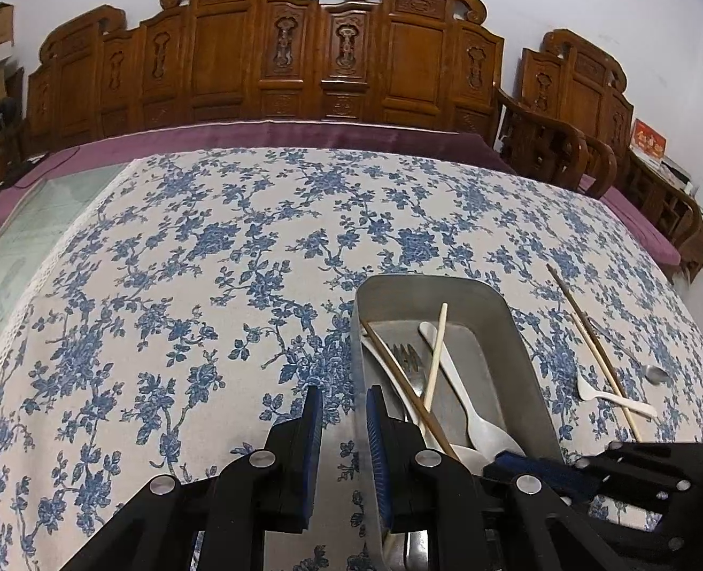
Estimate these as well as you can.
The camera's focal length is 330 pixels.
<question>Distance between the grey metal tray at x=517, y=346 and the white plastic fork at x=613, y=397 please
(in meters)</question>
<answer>approximately 0.153 meters</answer>
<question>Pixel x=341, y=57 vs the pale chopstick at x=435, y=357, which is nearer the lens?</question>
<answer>the pale chopstick at x=435, y=357</answer>
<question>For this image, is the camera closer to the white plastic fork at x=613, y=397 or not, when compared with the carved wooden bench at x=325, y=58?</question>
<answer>yes</answer>
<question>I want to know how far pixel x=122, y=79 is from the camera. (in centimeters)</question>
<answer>approximately 88.1 centimeters</answer>
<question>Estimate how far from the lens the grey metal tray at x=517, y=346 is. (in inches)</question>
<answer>approximately 8.7 inches</answer>
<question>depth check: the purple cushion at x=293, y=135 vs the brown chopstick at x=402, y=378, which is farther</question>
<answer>the purple cushion</answer>
